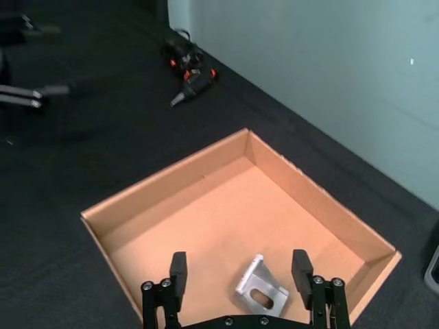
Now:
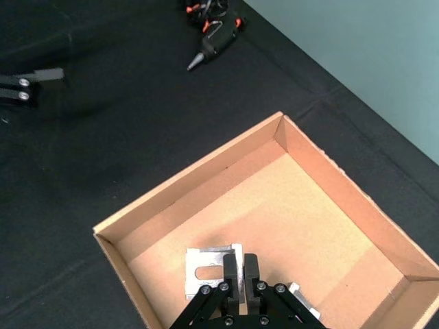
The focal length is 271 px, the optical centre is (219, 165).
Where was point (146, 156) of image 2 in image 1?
[133, 169]
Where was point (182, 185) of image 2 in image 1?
[163, 185]
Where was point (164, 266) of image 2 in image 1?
[145, 256]
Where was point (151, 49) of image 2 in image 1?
[141, 92]
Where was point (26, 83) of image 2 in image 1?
[38, 95]
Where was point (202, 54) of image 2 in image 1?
[182, 93]
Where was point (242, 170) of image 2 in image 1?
[217, 179]
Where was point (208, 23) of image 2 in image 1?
[188, 73]
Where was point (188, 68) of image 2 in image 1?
[171, 105]
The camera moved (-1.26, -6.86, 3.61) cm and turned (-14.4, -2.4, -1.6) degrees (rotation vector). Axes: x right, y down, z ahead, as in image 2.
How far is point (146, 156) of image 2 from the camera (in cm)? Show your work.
Match in image 1: (133, 169)
Lens distortion: small
With the camera's turn undone = (133, 169) rotated by (14.4, 2.4, 1.6) degrees = (144, 98)
Parallax in y = 98 - 156 = -58 px
Pixels from centre = 98 - 165 = -67 px
Depth = (focal length * move down - pixels from centre * move ahead) / parallax = (271 * (-6.86) - (-67) * 3.61) / (-58) = (-1859.06 - (-241.87)) / (-58) = -1617.19 / (-58) = 27.9 cm
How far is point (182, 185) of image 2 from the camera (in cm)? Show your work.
Match in image 1: (163, 185)
Lens distortion: small
With the camera's turn undone = (163, 185) rotated by (14.4, 2.4, 1.6) degrees = (175, 115)
Parallax in y = 115 - 185 = -70 px
Pixels from centre = 115 - 165 = -50 px
Depth = (focal length * move down - pixels from centre * move ahead) / parallax = (271 * (-6.86) - (-50) * 3.61) / (-70) = (-1859.06 - (-180.5)) / (-70) = -1678.56 / (-70) = 24.0 cm
